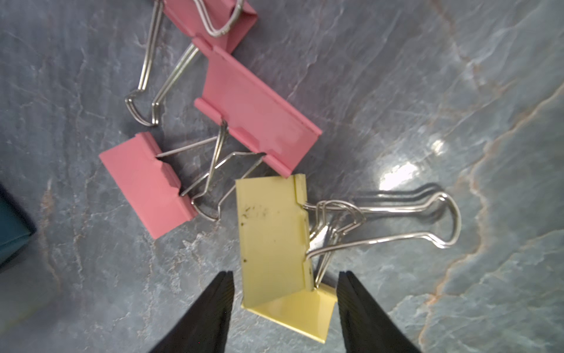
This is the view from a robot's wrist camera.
Operator: Relative to my gripper, is the pink clip at (145, 178) on the left or the right?
(A) left
(B) right
Robot: (A)
Operator: What up/down adjustment of the end effector, in its own frame, centers it on the small yellow binder clip at (300, 311)?
(A) up: 26 mm
(B) down: 26 mm
Robot: (B)
Operator: distance left right from fingers to the small yellow binder clip at (300, 311)? Report lengths in millimeters.
Robot: right: 9 mm
Operator: Gripper vs the pink clip at (145, 178) in the camera picture: move up or move down to point straight at it?
(A) down
(B) up
Robot: (B)
Operator: What's the remaining forward stroke to the pink clip at (145, 178)?
(A) 16 mm
(B) 30 mm
Robot: (B)
